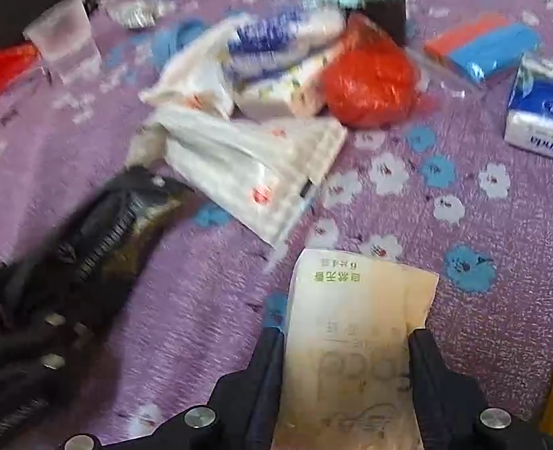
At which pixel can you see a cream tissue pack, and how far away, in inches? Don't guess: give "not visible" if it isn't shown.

(357, 359), 4.3 in

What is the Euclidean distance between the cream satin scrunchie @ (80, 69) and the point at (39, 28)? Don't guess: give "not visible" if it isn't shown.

not visible

